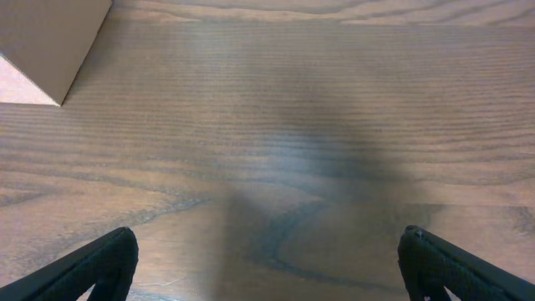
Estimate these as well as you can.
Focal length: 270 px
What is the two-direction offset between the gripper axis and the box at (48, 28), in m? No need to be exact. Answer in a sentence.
To line the gripper up with the box at (48, 28) in its own frame, it should move 0.16 m left and 0.07 m up.
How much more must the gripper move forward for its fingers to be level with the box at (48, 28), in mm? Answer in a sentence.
The approach depth from the fingertips to the box at (48, 28) is about 149 mm.
